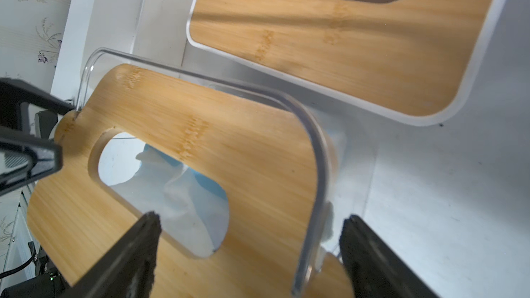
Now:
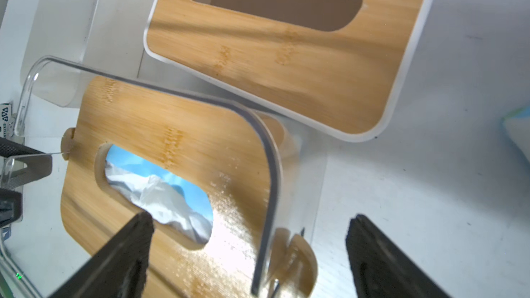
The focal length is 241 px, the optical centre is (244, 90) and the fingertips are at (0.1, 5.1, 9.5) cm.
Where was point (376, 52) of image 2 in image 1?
[447, 21]
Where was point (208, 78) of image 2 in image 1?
[251, 63]
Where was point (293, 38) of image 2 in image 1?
[343, 14]
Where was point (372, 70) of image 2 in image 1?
[442, 42]
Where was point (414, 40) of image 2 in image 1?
[499, 3]
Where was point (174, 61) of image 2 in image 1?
[216, 49]
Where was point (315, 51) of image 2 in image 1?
[369, 26]
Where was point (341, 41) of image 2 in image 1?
[401, 12]
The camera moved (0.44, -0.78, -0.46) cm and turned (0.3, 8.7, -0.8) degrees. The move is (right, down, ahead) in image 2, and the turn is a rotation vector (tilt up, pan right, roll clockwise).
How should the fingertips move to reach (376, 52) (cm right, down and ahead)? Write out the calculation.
Same point in image 1: (447, 21)
Lens distortion: small
Corrected for the turn = (447, 21) rotated by (-0.3, -8.7, 0.8) degrees = (392, 32)
Shift in y = 32 − 52 = -20 px
Pixels from centre = 32 − 90 = -58 px
Depth = (focal length × move down − pixels from centre × move ahead) / shift = (241 × (-0.78) − (-58) × (-0.46)) / (-20) = (-187.98 − 26.68) / (-20) = -214.66 / (-20) = 10.7 cm
Right of the camera = (x − centre x) × depth / focal length = (376 − 244) × 10.7 / 241 = 5.9 cm
Down from the camera = (y − centre y) × depth / focal length = (52 − 90) × 10.7 / 241 = -1.7 cm
Offset = (right, down, depth) − fingertips = (5.9, -1.7, 10.7) − (0.1, 5.1, 9.5) = (5.8, -6.8, 1.2) cm
Between the fingers? no
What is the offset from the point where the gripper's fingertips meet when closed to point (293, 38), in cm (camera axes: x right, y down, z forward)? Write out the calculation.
Same point in image 1: (343, 14)
Lens distortion: small
Corrected for the turn = (343, 14) rotated by (-0.3, -8.7, 0.8) degrees = (303, 20)
Shift in y = 20 − 38 = -18 px
Pixels from centre = 20 − 90 = -70 px
Depth = (focal length × move down − pixels from centre × move ahead) / shift = (241 × (-0.78) − (-70) × (-0.46)) / (-18) = (-187.98 − 32.2) / (-18) = -220.18 / (-18) = 12.2 cm
Right of the camera = (x − centre x) × depth / focal length = (293 − 244) × 12.2 / 241 = 2.5 cm
Down from the camera = (y − centre y) × depth / focal length = (38 − 90) × 12.2 / 241 = -2.6 cm
Offset = (right, down, depth) − fingertips = (2.5, -2.6, 12.2) − (0.1, 5.1, 9.5) = (2.4, -7.7, 2.7) cm
Between the fingers? no
